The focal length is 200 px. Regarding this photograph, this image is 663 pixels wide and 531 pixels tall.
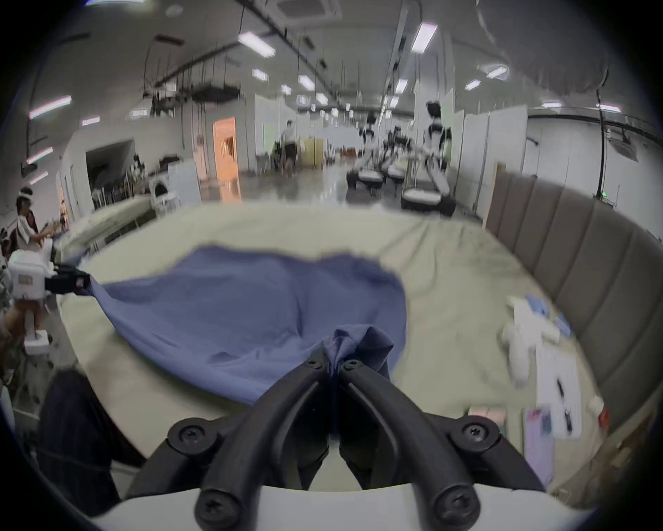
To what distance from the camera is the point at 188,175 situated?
2.277 metres

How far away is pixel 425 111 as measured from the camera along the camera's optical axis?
4157mm

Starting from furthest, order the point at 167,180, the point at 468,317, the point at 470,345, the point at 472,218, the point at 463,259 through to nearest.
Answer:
the point at 472,218 → the point at 167,180 → the point at 463,259 → the point at 468,317 → the point at 470,345

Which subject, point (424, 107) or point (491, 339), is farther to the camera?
point (424, 107)

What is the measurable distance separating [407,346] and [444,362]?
0.070m

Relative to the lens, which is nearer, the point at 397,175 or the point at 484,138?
the point at 484,138

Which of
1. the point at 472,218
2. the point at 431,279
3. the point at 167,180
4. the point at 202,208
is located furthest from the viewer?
the point at 472,218

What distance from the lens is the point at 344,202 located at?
3.019 meters

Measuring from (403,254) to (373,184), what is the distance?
3427 millimetres

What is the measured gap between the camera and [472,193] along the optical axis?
2.766 m

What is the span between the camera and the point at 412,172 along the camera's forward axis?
388.4 cm

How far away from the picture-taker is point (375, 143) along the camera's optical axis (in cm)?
325.1

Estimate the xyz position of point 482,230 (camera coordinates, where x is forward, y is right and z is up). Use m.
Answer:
(0.831, 0.773, 0.182)

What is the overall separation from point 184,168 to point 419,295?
326.2 cm

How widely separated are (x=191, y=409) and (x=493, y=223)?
1.238 meters

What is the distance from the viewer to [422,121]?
4333 mm

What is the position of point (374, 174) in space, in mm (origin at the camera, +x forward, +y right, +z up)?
(3588, 828, 1760)

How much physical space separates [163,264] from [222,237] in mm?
240

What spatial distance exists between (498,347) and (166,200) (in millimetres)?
2999

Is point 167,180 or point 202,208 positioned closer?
point 202,208

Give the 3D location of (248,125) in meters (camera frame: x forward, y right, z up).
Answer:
(5.661, -2.969, 5.020)

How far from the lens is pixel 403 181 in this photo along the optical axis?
4.509 m

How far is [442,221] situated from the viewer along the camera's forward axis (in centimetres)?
90.2
